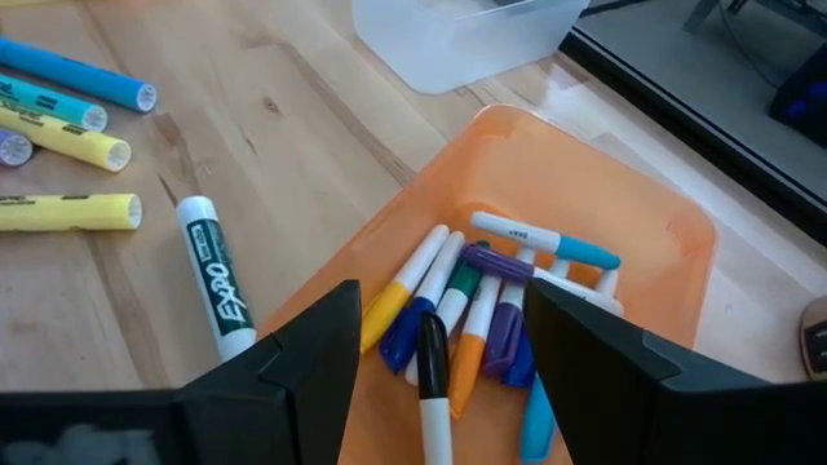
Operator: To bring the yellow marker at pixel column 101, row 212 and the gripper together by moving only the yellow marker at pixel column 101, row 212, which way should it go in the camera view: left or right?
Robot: right
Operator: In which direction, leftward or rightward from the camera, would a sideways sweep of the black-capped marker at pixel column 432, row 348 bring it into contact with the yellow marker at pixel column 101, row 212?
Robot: leftward
